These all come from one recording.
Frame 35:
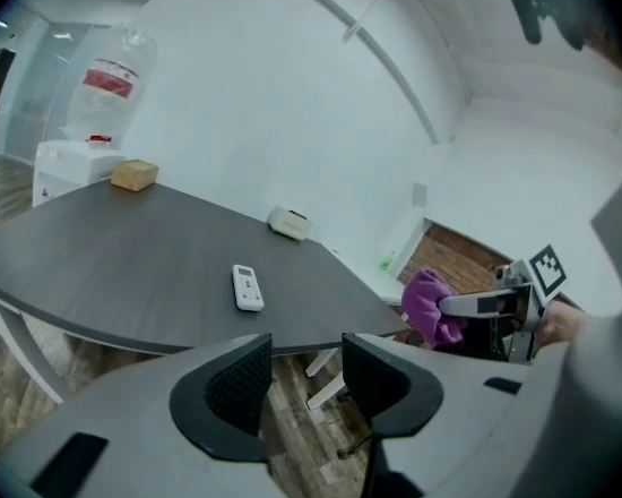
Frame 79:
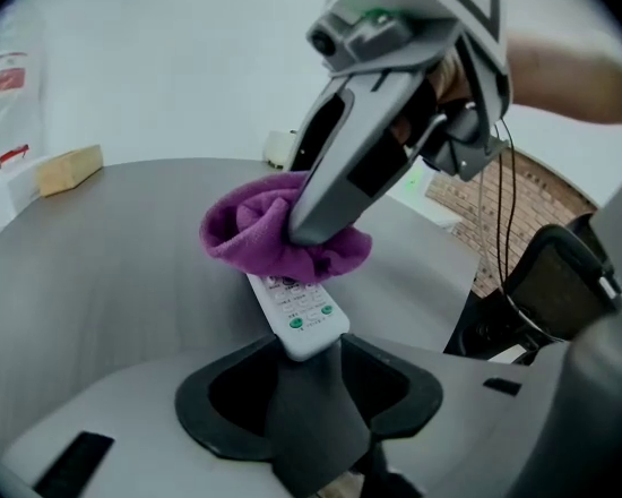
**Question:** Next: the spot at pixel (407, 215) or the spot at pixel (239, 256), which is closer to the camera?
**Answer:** The spot at pixel (239, 256).

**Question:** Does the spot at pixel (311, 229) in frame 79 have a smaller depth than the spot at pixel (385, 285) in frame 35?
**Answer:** Yes.

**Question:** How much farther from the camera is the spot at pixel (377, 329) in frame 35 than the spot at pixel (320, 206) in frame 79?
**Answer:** 36.7cm.

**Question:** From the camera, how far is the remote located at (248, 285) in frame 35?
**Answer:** 32.3cm.

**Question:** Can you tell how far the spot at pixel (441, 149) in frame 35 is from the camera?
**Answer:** 132.7cm.

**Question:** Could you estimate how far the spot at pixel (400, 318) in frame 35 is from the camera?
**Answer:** 65.1cm.

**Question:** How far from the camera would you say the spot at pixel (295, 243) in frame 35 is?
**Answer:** 88.5cm.

